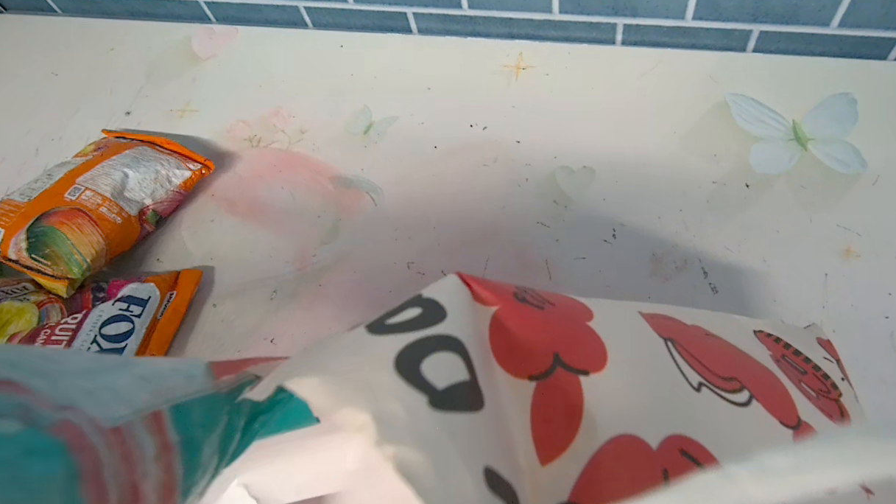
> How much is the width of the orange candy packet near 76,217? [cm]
About 8.5 cm.
